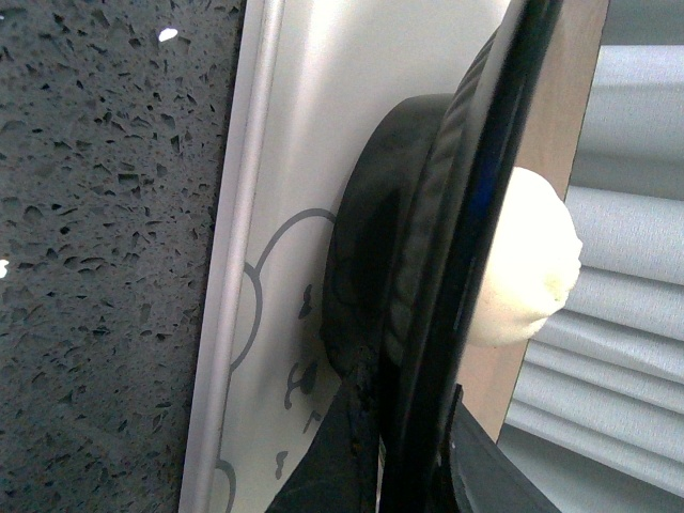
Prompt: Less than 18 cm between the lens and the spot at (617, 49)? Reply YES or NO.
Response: NO

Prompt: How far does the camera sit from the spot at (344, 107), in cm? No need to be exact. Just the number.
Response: 12

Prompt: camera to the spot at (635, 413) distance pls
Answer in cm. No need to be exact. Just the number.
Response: 31

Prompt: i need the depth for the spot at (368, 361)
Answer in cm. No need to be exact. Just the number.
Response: 9

